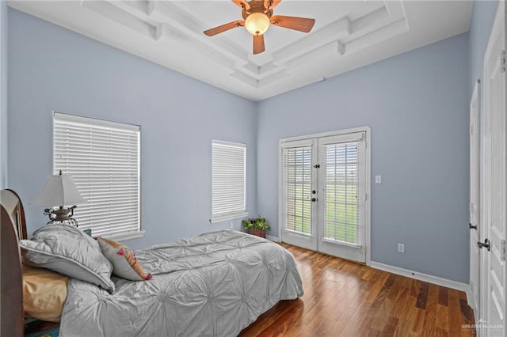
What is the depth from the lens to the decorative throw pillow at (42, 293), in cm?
122.7
